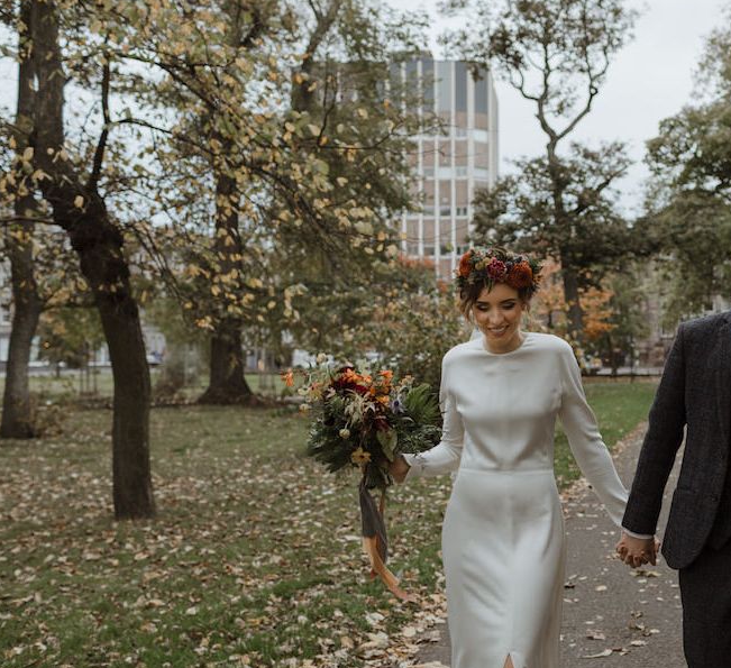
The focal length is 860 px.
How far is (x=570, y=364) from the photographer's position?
3872 millimetres

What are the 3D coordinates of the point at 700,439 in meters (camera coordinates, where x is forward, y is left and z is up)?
(3.31, -1.28, -0.41)

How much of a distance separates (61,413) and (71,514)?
12.0m

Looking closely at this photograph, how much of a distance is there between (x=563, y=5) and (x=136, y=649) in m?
38.0

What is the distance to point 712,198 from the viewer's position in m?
35.9

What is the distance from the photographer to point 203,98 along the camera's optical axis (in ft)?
29.7

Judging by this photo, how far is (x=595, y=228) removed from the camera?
37188 millimetres

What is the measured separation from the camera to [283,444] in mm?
20074

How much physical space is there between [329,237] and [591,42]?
109ft

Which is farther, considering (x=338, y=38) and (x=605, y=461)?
(x=338, y=38)

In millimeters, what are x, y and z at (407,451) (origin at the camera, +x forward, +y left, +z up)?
(4311, -208, -590)

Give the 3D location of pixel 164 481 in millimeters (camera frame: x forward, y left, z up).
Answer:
(15535, 3622, -2651)

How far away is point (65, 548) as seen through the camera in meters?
10.2

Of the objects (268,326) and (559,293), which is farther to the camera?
(559,293)

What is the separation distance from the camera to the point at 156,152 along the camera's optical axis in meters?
10.5

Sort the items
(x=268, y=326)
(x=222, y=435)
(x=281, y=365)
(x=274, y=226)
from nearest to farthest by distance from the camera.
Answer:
1. (x=274, y=226)
2. (x=222, y=435)
3. (x=268, y=326)
4. (x=281, y=365)

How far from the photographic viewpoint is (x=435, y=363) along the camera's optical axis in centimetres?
1490

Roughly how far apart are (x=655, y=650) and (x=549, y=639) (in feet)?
9.02

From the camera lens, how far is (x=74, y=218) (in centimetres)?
1028

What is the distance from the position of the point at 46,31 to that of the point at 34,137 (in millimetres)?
1349

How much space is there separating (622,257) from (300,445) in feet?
77.4

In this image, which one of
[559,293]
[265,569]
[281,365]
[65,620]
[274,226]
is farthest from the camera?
[559,293]

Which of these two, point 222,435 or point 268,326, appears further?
point 268,326
